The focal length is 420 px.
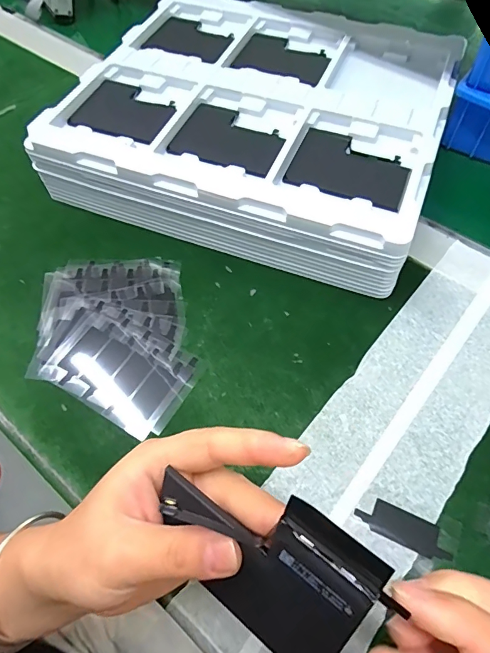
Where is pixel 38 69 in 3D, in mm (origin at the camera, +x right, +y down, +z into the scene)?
(-237, -294, 478)

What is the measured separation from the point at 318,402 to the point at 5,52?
577 millimetres

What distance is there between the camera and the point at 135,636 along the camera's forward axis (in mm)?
330

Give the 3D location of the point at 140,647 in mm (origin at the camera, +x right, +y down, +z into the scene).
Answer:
(-80, 245, 329)

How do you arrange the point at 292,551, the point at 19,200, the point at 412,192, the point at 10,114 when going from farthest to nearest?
1. the point at 10,114
2. the point at 19,200
3. the point at 412,192
4. the point at 292,551

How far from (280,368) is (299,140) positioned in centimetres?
18.3

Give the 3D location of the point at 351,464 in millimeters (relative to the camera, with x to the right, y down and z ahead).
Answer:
(67, 87, 266)

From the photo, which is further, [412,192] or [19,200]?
[19,200]

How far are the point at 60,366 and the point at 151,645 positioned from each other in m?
0.228

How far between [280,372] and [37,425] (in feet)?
0.548

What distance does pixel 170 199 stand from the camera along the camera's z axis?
0.325 m

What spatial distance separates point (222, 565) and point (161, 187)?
25.9cm

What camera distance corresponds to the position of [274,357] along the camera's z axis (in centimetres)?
30.4

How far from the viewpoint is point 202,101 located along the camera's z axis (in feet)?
1.190

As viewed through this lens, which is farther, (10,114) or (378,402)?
(10,114)

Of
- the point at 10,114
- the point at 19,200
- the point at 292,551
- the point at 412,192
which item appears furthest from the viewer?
the point at 10,114

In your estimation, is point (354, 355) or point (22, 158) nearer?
point (354, 355)

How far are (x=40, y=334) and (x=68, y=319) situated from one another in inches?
0.90

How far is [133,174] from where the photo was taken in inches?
12.65

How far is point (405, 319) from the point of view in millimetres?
316

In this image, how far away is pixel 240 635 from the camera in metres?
0.224

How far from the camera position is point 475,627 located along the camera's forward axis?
122 millimetres

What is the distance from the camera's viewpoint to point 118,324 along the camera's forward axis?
1.049 ft
